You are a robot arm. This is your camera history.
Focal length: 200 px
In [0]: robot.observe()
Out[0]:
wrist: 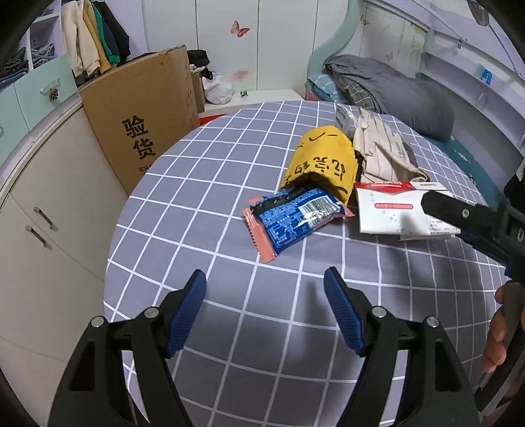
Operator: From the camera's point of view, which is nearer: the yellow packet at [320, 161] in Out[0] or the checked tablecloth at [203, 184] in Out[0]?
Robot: yellow packet
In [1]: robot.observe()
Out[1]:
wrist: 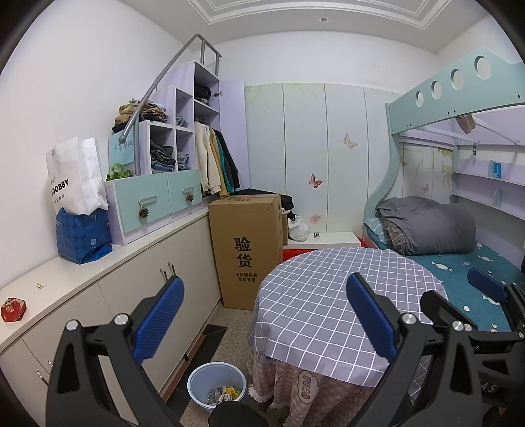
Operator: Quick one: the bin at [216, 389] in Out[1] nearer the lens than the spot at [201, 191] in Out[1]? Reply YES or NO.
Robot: YES
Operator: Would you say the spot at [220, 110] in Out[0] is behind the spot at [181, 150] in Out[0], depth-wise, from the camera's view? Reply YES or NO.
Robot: YES
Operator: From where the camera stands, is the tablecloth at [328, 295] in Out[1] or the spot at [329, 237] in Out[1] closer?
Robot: tablecloth at [328, 295] in Out[1]
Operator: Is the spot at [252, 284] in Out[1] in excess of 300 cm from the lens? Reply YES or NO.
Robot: NO
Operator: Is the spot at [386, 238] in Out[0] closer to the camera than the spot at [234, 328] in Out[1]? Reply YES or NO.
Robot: YES
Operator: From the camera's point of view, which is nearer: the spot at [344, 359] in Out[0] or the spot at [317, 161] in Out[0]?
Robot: spot at [344, 359] in Out[0]
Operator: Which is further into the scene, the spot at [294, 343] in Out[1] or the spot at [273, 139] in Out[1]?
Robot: spot at [273, 139] in Out[1]
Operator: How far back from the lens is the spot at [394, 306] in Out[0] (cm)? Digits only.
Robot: 12.4
